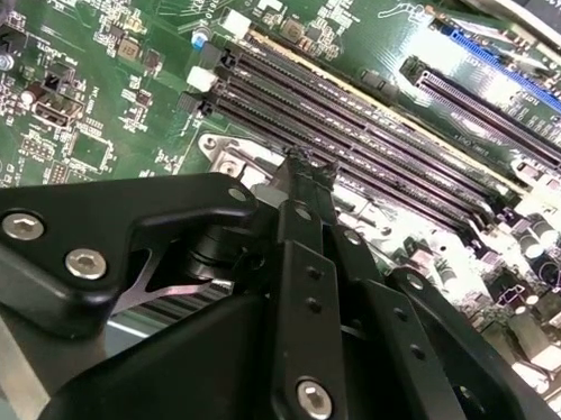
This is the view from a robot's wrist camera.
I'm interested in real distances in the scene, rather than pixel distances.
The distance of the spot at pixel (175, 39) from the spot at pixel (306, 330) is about 0.136 m.
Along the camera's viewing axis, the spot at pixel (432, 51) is 0.173 m out.
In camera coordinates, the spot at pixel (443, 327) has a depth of 0.105 m.
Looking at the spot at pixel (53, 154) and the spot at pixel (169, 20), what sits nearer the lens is the spot at pixel (169, 20).
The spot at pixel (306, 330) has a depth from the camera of 0.076 m.
